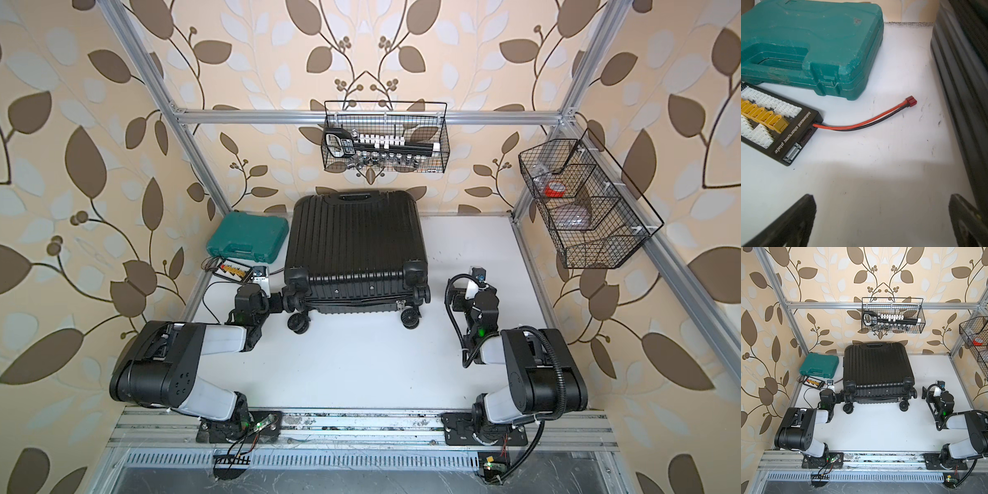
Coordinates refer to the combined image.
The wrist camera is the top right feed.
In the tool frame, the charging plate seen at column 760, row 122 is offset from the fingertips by 15.0 centimetres left, 1.2 centimetres up and 8.9 centimetres forward.
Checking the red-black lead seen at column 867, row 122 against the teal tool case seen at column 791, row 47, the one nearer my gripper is the red-black lead.
